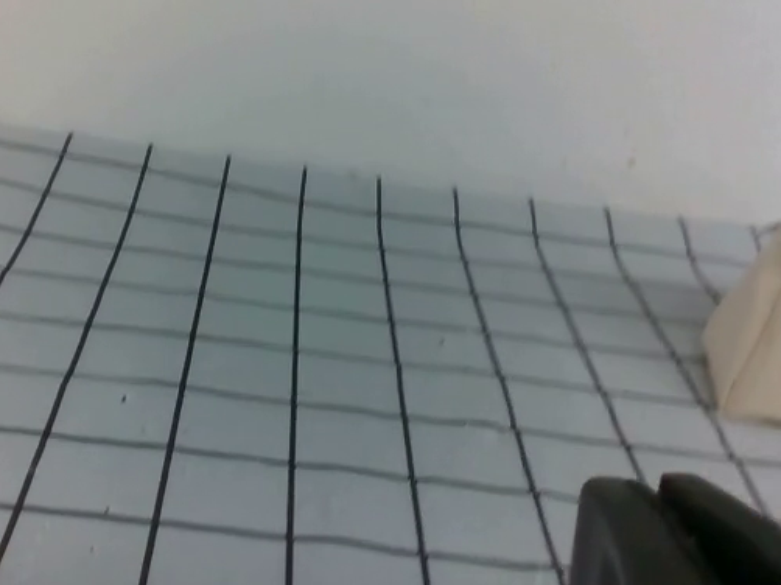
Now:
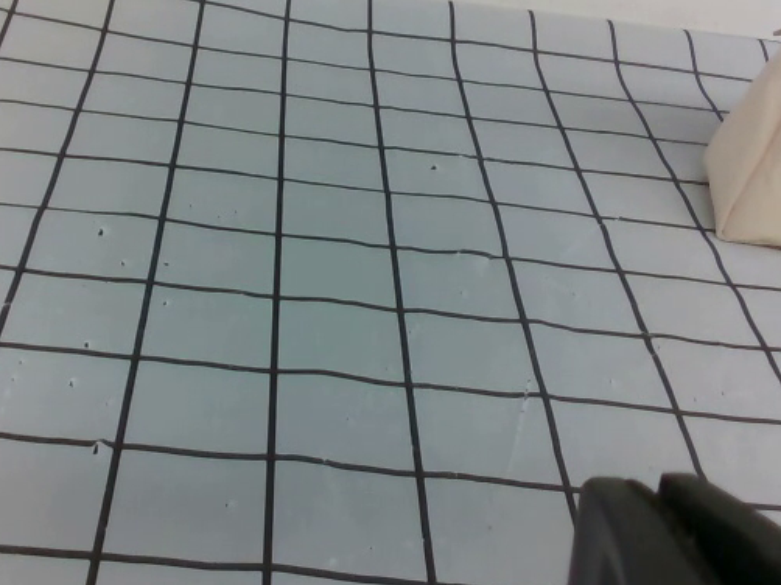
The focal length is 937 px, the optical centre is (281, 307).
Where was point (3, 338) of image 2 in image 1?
[28, 501]
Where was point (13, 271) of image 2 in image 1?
[39, 436]
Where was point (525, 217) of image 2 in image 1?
[531, 389]
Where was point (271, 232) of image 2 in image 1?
[286, 401]
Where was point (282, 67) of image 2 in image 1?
[297, 246]
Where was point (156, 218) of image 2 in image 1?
[176, 386]
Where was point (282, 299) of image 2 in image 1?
[297, 466]
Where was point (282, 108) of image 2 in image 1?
[297, 283]
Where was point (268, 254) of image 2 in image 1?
[283, 422]
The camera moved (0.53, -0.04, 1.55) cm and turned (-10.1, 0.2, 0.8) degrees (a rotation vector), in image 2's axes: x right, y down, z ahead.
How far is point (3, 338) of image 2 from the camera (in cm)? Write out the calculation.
In image 1: (28, 501)
Lens distortion: small
With the camera's turn undone = (28, 501) rotated by (10.1, -0.2, -0.8) degrees = (31, 337)
Shift in x = 31 − 3 = 28 px
Pixels from centre = 31 − 281 = -250 px
Depth = (focal length × move right − pixels from centre × move ahead) ÷ shift = (937 × 0.53 − (-250) × 1.55) ÷ 28 = (496.61 − (-387.5)) ÷ 28 = 884.11 ÷ 28 = 31.6 cm
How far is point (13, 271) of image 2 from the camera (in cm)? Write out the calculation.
In image 1: (39, 436)
Lens distortion: small
With the camera's turn undone = (39, 436) rotated by (10.1, -0.2, -0.8) degrees = (38, 273)
Shift in x = 38 − 13 = 25 px
Pixels from centre = 38 − 281 = -243 px
Depth = (focal length × move right − pixels from centre × move ahead) ÷ shift = (937 × 0.53 − (-243) × 1.55) ÷ 25 = (496.61 − (-376.65)) ÷ 25 = 873.26 ÷ 25 = 34.9 cm
